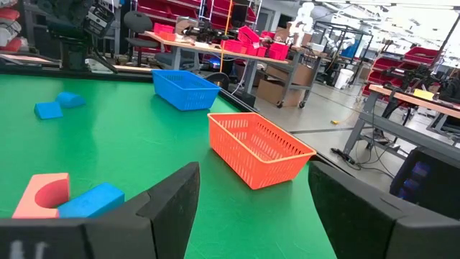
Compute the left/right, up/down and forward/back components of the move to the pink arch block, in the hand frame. Left 7.1 in, then down 2.8 in, then forward 3.2 in
